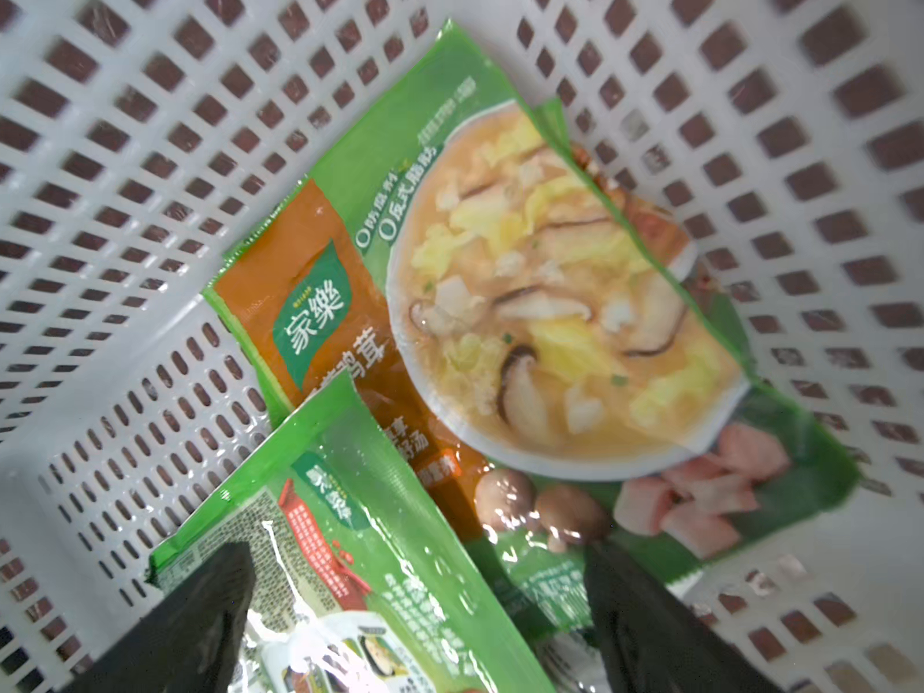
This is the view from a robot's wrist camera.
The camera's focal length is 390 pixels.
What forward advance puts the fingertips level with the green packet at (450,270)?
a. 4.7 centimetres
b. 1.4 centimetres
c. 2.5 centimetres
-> a
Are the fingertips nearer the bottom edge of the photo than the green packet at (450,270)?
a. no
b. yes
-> b
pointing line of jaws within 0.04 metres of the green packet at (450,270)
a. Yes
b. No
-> b
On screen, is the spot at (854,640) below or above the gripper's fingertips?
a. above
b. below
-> b
